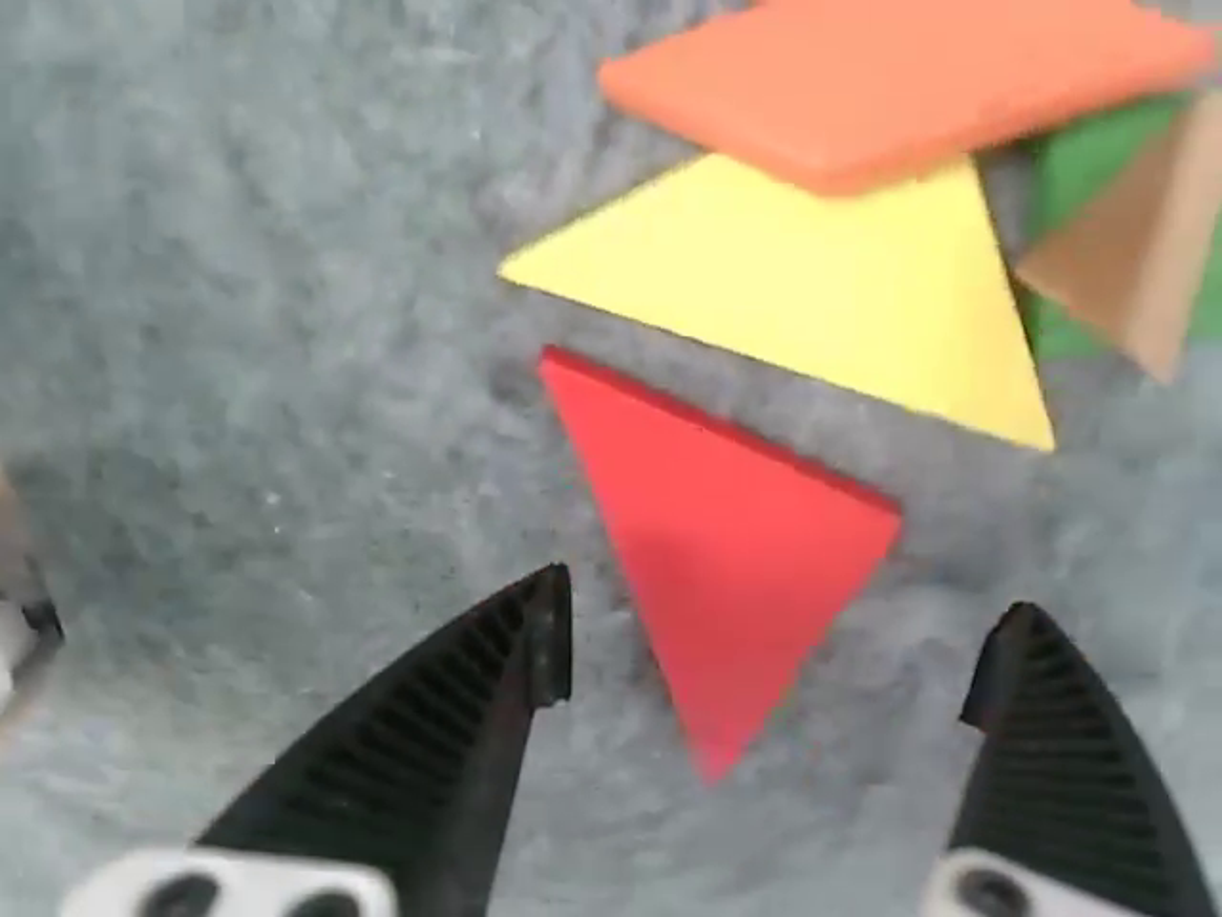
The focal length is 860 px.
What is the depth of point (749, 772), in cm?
19.9
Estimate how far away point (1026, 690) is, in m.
0.10
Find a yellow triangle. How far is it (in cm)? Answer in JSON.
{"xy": [875, 295], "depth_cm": 14.0}
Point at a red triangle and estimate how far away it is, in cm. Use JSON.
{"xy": [745, 543], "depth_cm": 15.8}
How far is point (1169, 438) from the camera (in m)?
0.16
